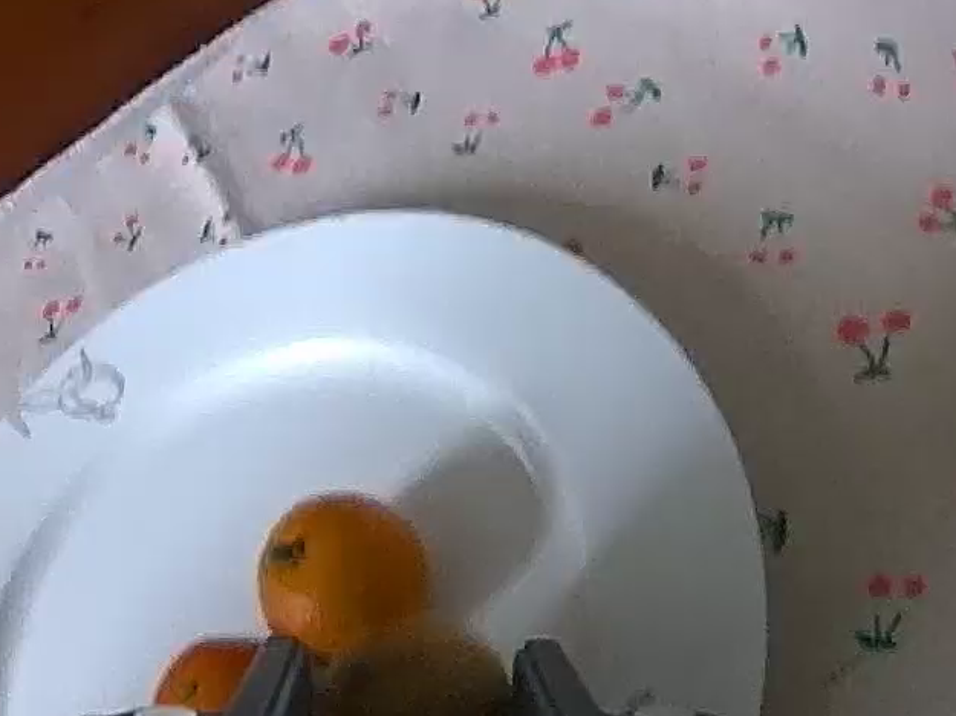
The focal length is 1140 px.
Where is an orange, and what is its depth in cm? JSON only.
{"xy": [343, 572], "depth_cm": 19.5}
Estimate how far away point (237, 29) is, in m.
0.343
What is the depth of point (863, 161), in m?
0.219
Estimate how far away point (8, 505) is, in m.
0.269
